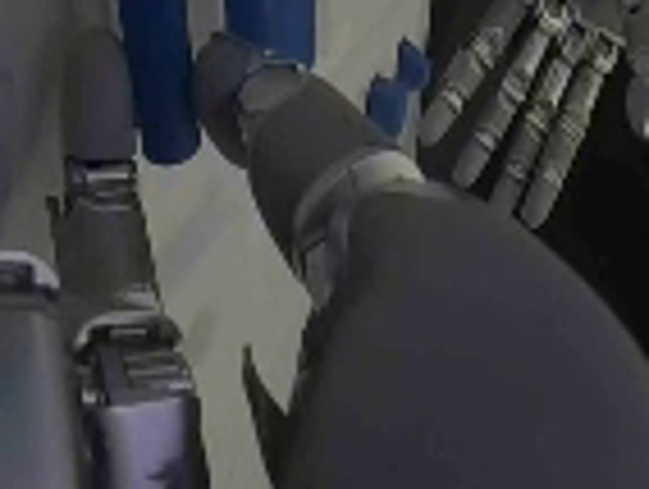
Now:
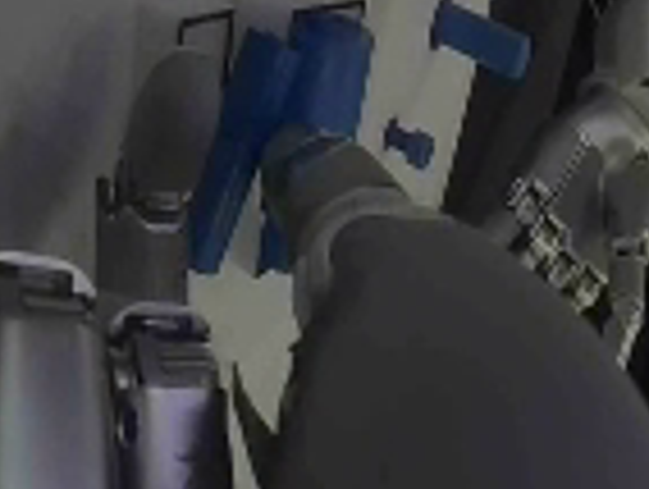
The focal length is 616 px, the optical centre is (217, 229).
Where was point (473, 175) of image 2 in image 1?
out of view
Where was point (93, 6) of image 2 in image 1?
out of view
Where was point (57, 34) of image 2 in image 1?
out of view
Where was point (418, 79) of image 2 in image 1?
out of view
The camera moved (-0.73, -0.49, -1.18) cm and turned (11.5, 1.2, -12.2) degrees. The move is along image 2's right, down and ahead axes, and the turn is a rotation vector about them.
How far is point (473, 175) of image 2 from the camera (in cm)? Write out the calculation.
Same point in image 1: out of view, so can't triangulate
Depth ≈ 45.1 cm
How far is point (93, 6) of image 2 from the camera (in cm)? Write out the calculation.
Same point in image 1: out of view, so can't triangulate
Depth ≈ 14.3 cm
